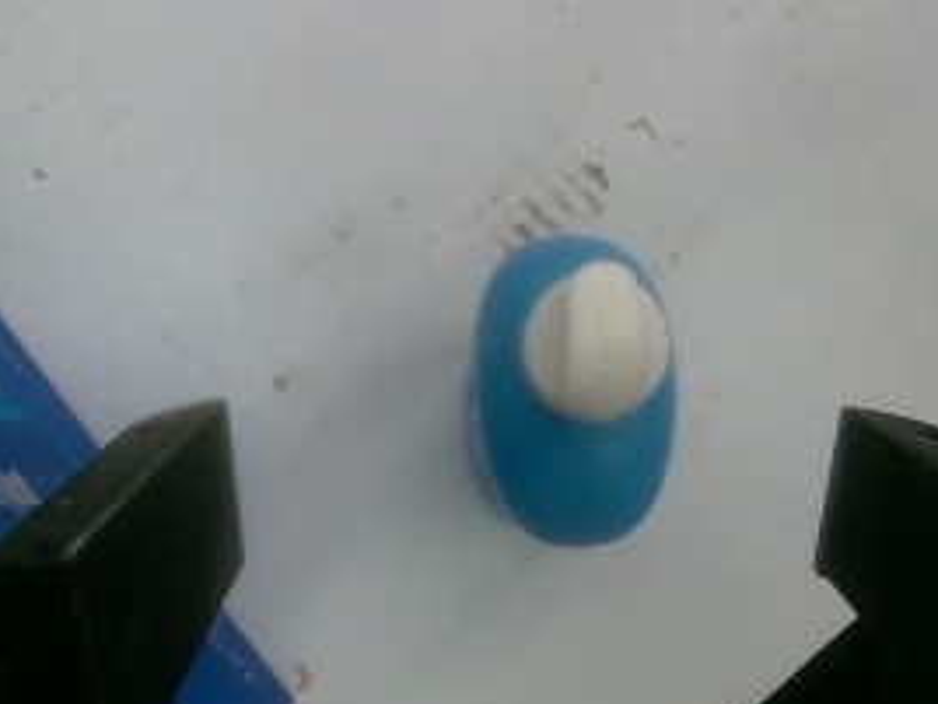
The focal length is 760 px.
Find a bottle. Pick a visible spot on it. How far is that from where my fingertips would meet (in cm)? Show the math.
Where the fingertips would meet: at (524, 464), depth ≈ 11.2 cm
Bottle: at (572, 387), depth ≈ 16.5 cm
Ahead = object depth − fingertip depth = 16.5 − 11.2 = 5.3 cm
Right of the fingertips ≈ 1.5 cm
Down from the fingertips ≈ -1.4 cm
Total distance = √(ahead² + right² + down²) = √(5.3² + 1.5² + (-1.4)²) = 5.7 cm
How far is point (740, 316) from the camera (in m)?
0.358
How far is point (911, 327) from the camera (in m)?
0.359
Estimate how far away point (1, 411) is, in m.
0.283
